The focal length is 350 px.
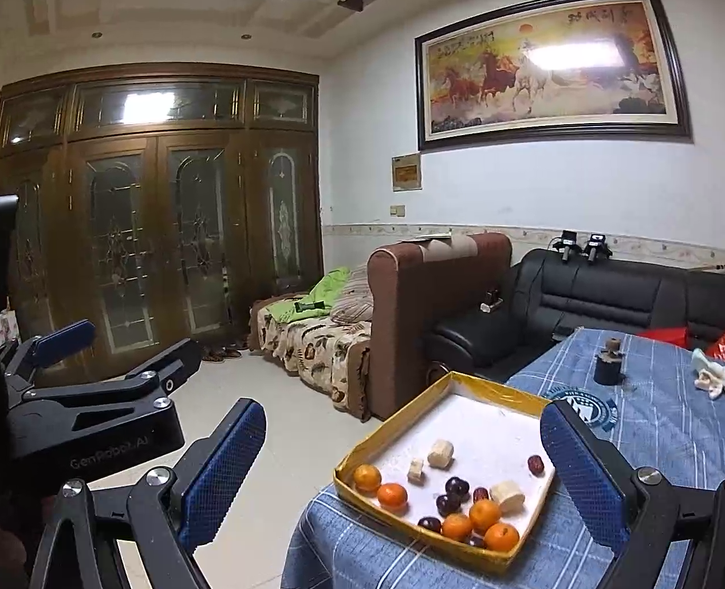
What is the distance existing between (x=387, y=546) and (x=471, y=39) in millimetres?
2790

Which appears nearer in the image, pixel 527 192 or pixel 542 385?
pixel 542 385

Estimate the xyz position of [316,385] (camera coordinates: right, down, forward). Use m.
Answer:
(-0.297, 0.569, 2.159)

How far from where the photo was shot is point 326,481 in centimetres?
138.1

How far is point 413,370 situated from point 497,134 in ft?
5.23

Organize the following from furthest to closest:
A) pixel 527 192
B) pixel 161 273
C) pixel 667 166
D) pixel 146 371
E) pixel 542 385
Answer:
pixel 161 273
pixel 527 192
pixel 667 166
pixel 542 385
pixel 146 371

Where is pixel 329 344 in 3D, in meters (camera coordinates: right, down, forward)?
(-0.188, 0.280, 1.977)

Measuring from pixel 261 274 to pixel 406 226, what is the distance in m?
1.46

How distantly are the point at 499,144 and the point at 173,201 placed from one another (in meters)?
2.59

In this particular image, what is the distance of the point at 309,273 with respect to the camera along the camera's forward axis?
11.971ft

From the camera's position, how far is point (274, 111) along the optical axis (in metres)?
3.09

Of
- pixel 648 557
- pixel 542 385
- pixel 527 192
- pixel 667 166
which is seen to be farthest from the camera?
pixel 527 192

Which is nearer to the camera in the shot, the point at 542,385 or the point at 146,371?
the point at 146,371

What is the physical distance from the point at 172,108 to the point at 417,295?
2704mm

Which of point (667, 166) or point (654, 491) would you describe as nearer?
point (654, 491)

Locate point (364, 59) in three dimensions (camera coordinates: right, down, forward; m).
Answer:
(-0.042, -2.271, 2.855)

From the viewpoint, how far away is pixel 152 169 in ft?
8.08

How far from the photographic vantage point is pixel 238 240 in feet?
10.17

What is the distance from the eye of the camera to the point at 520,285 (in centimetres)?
180.2

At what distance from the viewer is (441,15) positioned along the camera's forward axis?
6.965ft

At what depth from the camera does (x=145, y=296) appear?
2579 mm

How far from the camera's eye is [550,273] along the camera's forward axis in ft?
5.51

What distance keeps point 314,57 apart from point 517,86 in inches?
93.81
